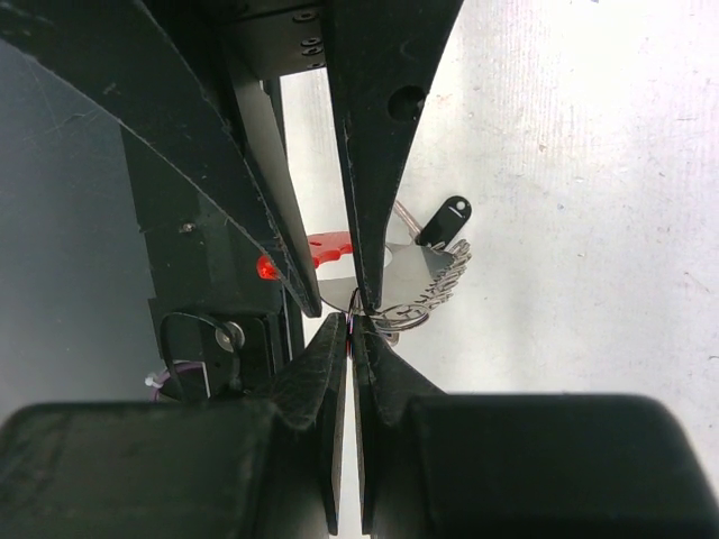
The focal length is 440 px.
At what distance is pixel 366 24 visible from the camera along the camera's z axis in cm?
7.0

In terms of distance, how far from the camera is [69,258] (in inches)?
17.82

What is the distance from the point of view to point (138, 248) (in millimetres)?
424

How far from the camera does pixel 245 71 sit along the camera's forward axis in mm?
111

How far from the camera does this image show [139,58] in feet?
0.220

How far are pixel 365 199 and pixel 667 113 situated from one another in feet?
0.898

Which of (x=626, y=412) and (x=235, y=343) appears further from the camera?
(x=235, y=343)

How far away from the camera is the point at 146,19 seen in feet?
0.199

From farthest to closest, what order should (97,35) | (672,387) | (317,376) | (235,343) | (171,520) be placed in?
1. (235,343)
2. (672,387)
3. (317,376)
4. (97,35)
5. (171,520)

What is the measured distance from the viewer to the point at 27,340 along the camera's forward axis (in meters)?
0.498

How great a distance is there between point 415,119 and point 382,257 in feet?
0.159

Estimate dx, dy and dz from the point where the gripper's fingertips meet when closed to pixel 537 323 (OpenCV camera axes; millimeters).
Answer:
(141, 24, 188)

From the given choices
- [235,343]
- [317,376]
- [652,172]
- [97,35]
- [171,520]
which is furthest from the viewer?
[235,343]

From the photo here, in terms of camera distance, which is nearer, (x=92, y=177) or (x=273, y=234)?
(x=273, y=234)

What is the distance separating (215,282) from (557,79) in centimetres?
32.0

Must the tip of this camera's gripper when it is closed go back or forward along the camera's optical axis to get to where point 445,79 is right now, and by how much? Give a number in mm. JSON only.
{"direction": "forward", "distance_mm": 162}

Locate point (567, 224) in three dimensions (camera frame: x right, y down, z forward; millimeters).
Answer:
(150, -31, 313)

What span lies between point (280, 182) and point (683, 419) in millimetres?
360

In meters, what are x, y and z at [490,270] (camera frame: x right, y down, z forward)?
(0.101, 0.002, 0.337)

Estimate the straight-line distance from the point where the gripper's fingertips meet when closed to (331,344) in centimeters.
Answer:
3.6

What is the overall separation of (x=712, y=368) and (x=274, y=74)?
35.4 cm

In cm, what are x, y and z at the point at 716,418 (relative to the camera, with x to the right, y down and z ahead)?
(26.2, 11.0, 31.9)

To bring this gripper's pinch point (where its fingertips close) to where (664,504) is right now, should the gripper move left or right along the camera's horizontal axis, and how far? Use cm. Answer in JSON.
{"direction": "right", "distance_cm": 2.3}

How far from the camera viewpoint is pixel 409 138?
0.317ft

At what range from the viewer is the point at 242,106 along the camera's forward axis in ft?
0.301

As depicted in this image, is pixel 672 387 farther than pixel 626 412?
Yes

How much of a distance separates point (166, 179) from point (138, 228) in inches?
2.39
